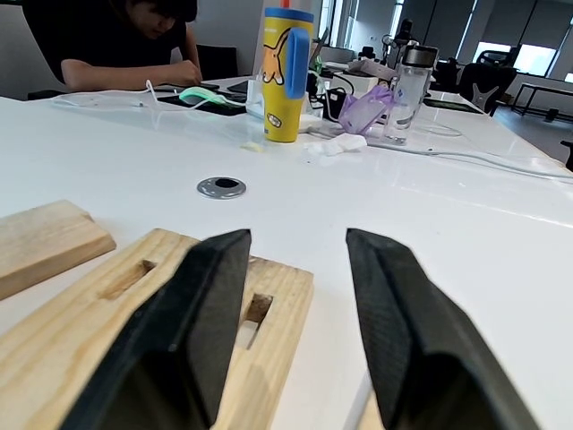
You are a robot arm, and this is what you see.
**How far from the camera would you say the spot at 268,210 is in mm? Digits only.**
306

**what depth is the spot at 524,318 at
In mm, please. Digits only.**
208

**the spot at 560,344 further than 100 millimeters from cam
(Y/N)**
Y.

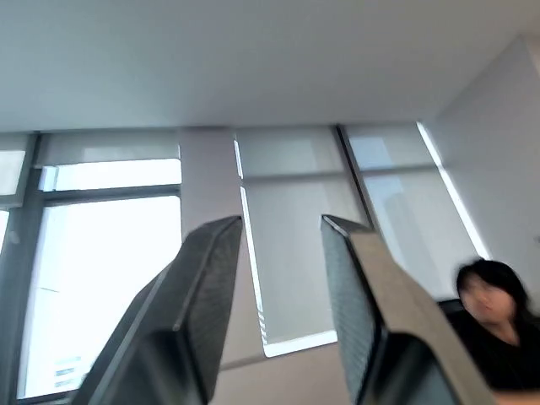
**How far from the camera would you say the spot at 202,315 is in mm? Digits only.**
63

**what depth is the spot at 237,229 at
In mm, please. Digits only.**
92

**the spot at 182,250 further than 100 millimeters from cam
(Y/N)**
N.

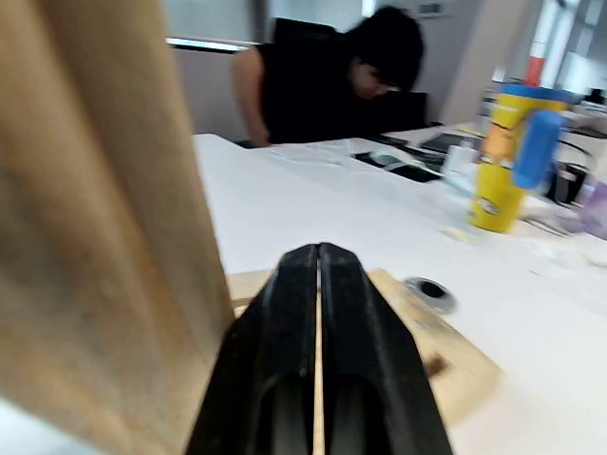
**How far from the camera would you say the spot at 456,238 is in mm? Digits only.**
438

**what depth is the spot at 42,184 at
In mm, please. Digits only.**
61

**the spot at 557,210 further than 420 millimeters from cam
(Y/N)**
Y.

